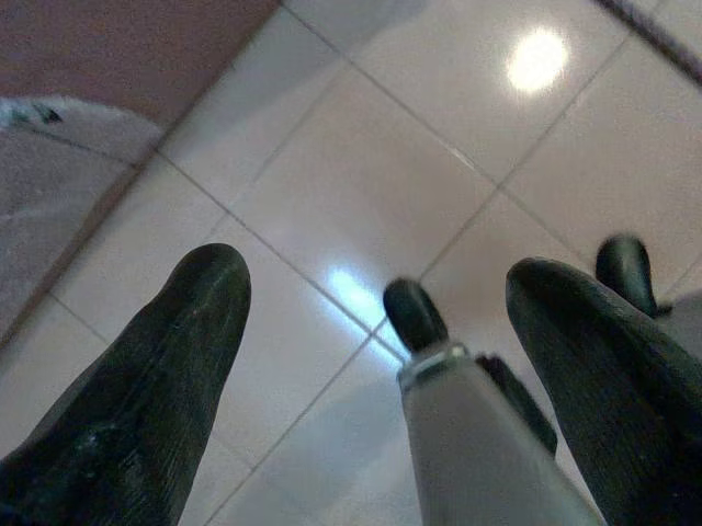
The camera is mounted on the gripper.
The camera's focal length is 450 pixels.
What's the camera's distance to point (21, 84), in centimetres? Reply in plain English. The camera is 37.6cm from point (21, 84).
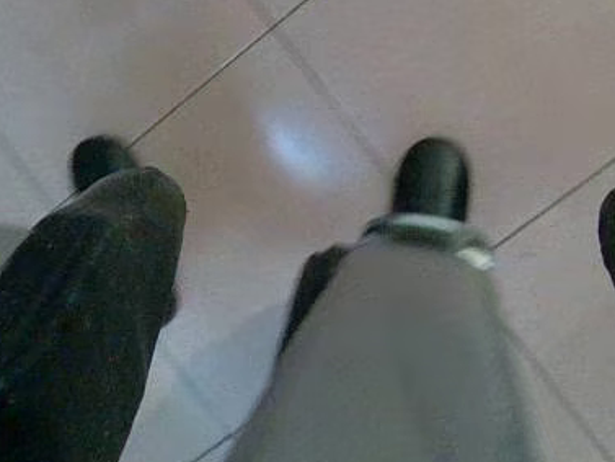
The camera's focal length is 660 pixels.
What's the camera's distance to point (581, 191), in centimetres? Reply in plain English. The camera is 60.0cm from point (581, 191).
